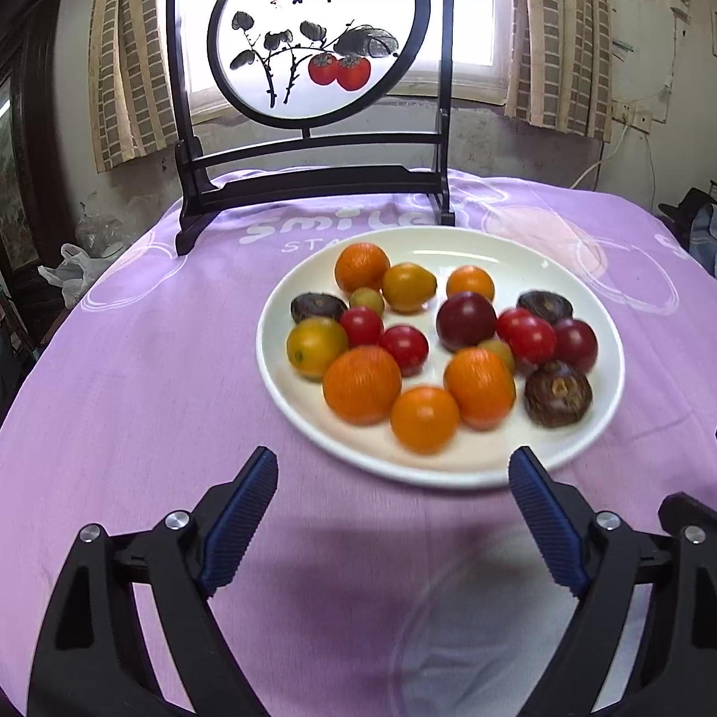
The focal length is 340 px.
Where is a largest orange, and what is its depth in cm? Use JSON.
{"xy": [363, 385], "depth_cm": 17.4}
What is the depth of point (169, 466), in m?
0.171
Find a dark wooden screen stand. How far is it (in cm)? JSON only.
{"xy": [315, 182], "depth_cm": 39.1}
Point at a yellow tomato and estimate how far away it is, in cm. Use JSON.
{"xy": [317, 346], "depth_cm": 19.0}
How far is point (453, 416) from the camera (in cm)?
16.5
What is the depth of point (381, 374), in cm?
17.7
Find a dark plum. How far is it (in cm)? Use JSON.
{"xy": [466, 321], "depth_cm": 21.1}
